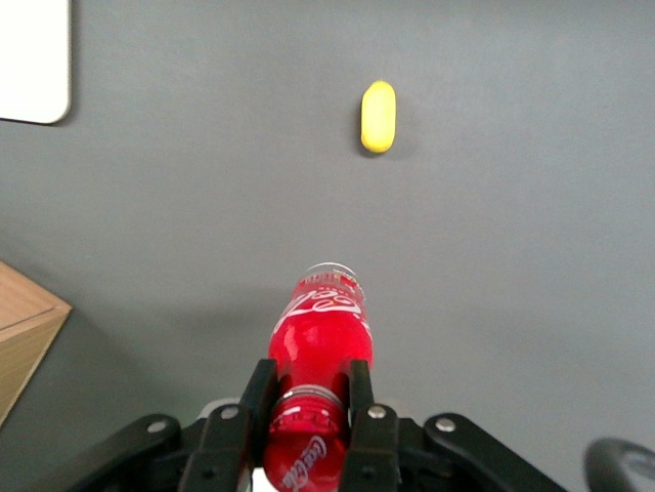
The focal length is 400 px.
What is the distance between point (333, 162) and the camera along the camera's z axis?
0.545 m

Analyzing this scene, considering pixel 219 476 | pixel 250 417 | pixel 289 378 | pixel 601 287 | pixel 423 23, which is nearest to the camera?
pixel 219 476

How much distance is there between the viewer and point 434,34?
518mm

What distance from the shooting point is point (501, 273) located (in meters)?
0.568

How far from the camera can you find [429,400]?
0.599m

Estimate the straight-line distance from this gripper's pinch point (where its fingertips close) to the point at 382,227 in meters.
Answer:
0.419

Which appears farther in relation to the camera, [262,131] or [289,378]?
[262,131]

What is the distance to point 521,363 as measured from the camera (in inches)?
23.20

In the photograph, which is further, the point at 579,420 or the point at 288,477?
the point at 579,420

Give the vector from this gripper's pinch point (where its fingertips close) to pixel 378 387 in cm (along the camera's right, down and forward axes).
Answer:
(7.9, 16.1, 44.2)

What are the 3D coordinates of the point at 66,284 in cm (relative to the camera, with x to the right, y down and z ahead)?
(-39.2, 5.6, 57.5)

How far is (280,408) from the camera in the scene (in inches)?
5.11

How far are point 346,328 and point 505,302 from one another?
0.467 meters

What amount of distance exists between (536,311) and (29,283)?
0.739 m

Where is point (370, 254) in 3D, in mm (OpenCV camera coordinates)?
(55, 12, 565)

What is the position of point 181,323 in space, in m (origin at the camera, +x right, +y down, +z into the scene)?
(-0.223, 0.114, 0.583)

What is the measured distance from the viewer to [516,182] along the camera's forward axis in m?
0.547

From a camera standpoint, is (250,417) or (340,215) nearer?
(250,417)

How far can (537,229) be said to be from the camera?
557mm

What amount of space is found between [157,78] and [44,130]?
0.576 ft

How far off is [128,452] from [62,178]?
0.582 metres

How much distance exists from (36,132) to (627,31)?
0.810 meters

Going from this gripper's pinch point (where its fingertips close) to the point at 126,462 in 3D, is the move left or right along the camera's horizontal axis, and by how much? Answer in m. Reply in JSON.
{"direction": "left", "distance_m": 0.039}

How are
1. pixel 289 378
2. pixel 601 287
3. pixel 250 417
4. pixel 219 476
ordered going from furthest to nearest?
pixel 601 287, pixel 289 378, pixel 250 417, pixel 219 476

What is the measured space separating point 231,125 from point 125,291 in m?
0.288

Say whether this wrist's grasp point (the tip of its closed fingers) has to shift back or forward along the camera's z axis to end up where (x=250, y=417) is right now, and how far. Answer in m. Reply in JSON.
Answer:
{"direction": "back", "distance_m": 0.042}

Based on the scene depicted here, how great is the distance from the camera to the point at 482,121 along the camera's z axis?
0.535m
